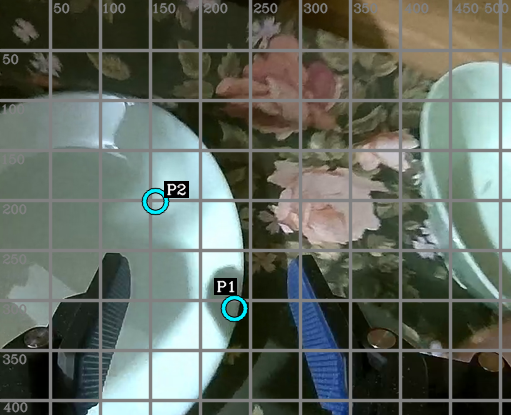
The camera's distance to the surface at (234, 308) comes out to 5 inches.
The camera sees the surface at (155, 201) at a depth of 7 inches.
